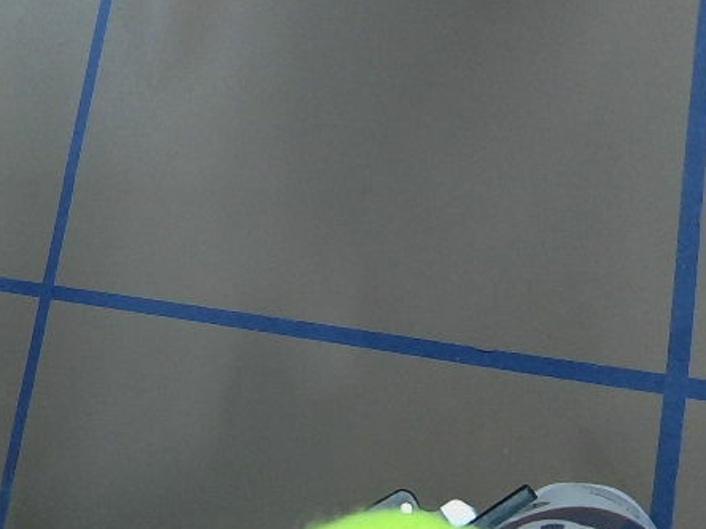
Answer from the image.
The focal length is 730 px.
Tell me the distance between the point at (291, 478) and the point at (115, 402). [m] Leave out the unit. 0.134
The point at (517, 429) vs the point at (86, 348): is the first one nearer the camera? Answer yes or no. Yes.
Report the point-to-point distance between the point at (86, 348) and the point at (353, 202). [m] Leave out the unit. 0.208
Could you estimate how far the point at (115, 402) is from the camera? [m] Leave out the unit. 0.473
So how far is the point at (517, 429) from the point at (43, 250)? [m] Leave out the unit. 0.346
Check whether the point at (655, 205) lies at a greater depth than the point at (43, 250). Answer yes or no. No.
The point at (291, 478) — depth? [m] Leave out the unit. 0.422
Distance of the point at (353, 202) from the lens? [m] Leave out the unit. 0.438
